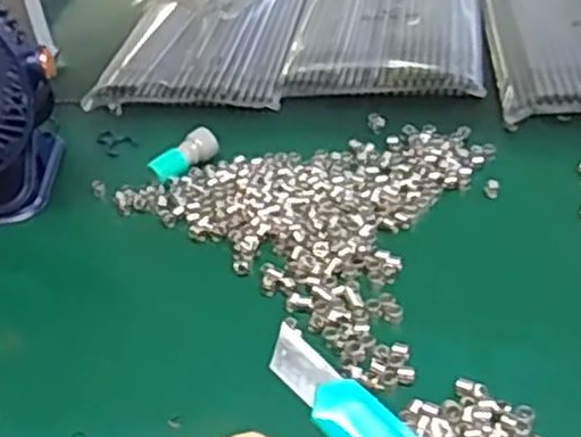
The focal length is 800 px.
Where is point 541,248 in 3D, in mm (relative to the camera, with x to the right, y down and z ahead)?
(178, 22, 559)

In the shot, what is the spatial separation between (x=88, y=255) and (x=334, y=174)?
199 millimetres

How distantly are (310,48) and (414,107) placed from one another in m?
0.14

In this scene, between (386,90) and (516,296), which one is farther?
(386,90)

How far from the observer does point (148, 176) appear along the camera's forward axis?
658mm

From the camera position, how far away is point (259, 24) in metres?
0.86

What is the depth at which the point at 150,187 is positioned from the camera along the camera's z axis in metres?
0.65

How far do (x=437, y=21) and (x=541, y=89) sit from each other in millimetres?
168

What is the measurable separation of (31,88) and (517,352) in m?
0.37

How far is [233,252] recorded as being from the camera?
57.4cm

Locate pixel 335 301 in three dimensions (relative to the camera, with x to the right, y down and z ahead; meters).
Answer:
(0.030, 0.054, 0.514)

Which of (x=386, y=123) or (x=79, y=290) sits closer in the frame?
(x=79, y=290)

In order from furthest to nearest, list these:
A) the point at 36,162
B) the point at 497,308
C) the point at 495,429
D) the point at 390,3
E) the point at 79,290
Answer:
the point at 390,3 > the point at 36,162 > the point at 79,290 > the point at 497,308 > the point at 495,429

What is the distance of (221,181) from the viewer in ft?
2.11

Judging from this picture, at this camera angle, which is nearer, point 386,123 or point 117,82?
point 386,123

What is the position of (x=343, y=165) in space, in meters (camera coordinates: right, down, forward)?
(0.043, -0.041, 0.645)

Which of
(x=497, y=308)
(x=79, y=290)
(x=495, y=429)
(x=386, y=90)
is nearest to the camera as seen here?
(x=495, y=429)

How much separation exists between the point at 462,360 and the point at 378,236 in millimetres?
126

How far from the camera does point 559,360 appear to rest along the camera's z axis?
468mm

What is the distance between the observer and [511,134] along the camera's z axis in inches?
26.31

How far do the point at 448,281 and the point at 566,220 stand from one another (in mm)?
112

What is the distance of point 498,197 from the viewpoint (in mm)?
601

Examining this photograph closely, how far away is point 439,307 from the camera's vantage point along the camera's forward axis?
1.679 ft
